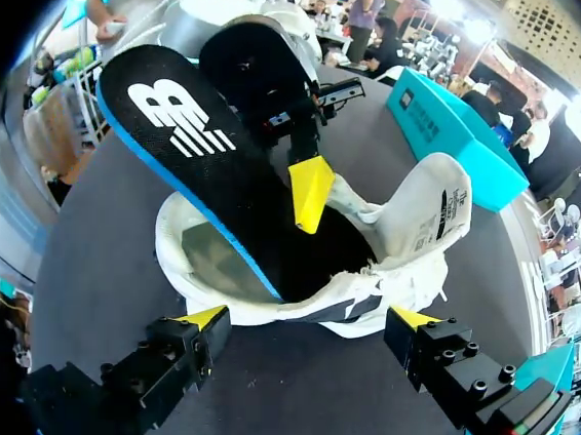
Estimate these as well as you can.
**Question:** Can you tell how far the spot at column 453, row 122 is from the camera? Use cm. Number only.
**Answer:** 28.5

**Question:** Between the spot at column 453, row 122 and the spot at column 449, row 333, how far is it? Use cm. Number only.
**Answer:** 39.7

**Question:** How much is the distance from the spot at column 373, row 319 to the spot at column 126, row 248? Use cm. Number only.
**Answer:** 27.5

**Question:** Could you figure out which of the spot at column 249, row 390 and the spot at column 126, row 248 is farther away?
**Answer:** spot at column 126, row 248

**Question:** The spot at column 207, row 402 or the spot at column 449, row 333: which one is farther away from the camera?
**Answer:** spot at column 207, row 402

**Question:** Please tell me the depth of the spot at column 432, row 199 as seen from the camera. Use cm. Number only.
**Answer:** 11.5

